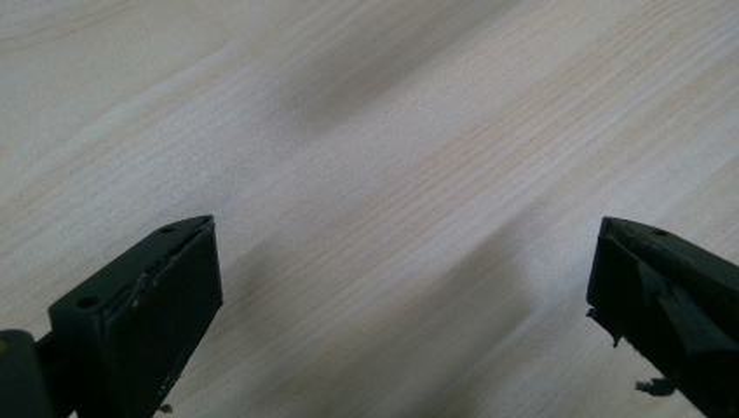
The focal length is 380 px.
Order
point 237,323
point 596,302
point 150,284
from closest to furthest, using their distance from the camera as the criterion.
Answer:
point 150,284 < point 596,302 < point 237,323

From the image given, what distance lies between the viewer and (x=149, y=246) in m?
0.07

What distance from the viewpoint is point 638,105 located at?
128 mm

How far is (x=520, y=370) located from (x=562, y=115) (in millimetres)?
83

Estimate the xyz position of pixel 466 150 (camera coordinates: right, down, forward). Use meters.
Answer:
(0.031, -0.019, 0.121)

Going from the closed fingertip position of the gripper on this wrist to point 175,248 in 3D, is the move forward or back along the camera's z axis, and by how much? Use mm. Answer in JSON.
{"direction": "back", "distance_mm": 40}

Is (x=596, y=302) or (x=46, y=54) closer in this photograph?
(x=596, y=302)

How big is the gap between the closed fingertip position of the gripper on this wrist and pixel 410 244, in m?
0.005

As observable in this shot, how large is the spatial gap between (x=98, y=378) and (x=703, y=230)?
0.16m

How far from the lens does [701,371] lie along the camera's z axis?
0.199ft

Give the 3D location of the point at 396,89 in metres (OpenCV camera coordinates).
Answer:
(0.009, -0.039, 0.123)

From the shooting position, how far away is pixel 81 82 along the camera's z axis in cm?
11.7

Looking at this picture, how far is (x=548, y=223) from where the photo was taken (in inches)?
4.71

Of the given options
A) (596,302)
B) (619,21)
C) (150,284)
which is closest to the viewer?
(150,284)

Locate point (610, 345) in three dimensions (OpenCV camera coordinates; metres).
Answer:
(0.074, 0.042, 0.115)

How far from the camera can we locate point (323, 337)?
11.0 centimetres

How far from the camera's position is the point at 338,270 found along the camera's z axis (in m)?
0.11

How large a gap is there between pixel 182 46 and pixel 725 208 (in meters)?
0.18

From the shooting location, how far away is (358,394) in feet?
0.35

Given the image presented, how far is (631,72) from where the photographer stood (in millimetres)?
129

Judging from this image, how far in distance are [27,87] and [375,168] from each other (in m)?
0.11

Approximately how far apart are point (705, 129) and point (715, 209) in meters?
0.03

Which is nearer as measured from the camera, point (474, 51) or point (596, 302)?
point (596, 302)

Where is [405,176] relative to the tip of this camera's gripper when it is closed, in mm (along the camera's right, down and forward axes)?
(2, -18, 5)

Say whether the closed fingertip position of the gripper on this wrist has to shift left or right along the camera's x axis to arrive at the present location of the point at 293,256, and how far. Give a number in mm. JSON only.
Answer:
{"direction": "left", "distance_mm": 32}

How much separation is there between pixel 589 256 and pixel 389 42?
95mm

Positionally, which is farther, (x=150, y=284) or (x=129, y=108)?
(x=129, y=108)
